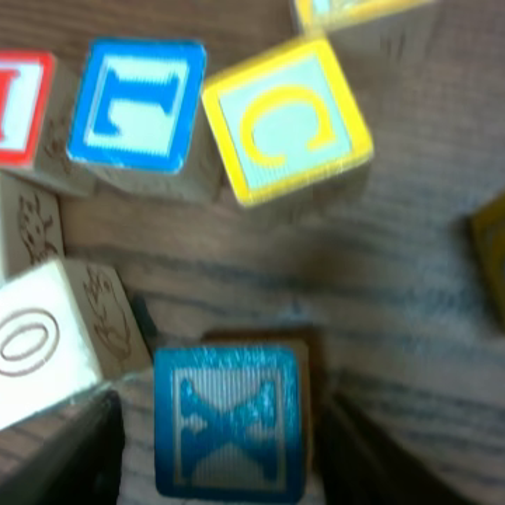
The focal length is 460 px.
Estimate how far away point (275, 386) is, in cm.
8.7
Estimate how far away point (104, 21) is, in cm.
14.6
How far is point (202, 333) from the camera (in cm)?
12.4
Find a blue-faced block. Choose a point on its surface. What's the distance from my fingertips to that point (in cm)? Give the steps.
Where the fingertips would meet: pixel (218, 417), depth ≈ 9.5 cm
Blue-faced block: pixel (230, 450), depth ≈ 8.7 cm
Forward = object depth - fingertip depth = 8.7 - 9.5 = -0.8 cm
Right of the fingertips ≈ 0.2 cm
Down from the fingertips ≈ 0.4 cm
Distance = sqrt(forward^2 + right^2 + down^2) = sqrt((-0.8)^2 + 0.2^2 + 0.4^2) = 0.9 cm
